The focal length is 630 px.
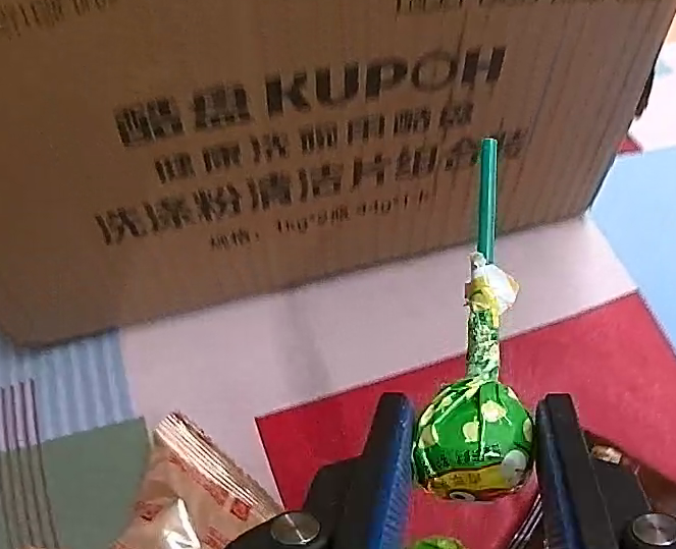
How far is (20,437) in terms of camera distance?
20.1cm

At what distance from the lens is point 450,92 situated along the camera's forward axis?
0.545ft

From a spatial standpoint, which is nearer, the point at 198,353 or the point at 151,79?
the point at 151,79

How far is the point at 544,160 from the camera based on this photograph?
0.204 metres

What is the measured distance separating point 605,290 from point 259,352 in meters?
0.133

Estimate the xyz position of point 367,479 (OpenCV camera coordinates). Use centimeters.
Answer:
(0.4, 3.1, 9.3)

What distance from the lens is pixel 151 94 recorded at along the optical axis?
142 mm

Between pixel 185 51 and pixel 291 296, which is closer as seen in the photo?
pixel 185 51

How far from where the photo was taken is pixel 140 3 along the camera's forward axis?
0.399 feet

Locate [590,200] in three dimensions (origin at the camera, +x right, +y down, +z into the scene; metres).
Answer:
(0.101, -0.030, 0.237)

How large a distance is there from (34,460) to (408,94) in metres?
0.174

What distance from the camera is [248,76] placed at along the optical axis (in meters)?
0.146

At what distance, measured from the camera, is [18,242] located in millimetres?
168

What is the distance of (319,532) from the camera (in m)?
0.082

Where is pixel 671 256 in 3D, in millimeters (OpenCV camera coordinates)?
(138, -7, 236)

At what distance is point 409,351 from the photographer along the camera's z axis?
0.217 metres

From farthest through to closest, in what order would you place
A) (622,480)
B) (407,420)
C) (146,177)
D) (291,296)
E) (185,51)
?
1. (291,296)
2. (146,177)
3. (185,51)
4. (407,420)
5. (622,480)

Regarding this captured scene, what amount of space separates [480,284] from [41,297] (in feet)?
0.466

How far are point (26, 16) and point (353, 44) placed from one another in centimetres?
7.8

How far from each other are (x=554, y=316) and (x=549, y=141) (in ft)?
0.220

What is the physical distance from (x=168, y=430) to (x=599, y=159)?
0.172 meters

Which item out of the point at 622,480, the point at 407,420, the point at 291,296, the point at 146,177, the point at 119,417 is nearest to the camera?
the point at 622,480

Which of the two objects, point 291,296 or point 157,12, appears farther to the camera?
point 291,296
